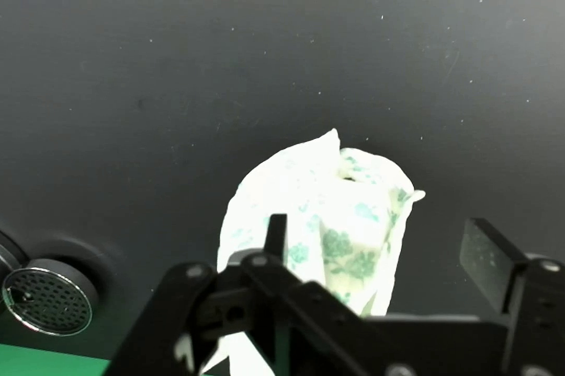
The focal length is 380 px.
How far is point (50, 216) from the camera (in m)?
0.381
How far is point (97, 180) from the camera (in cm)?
35.9
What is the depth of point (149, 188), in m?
0.361
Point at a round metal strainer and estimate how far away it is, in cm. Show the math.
Position in the image: (48, 301)
Endpoints: (4, 282), (92, 310)
Apparent size = √((92 - 4)² + (310 - 282)²) = 92 px
Real size ≈ 9.1 cm
Depth = focal length · real size / apparent size = 380 · 9.1 / 92 = 37.6 cm
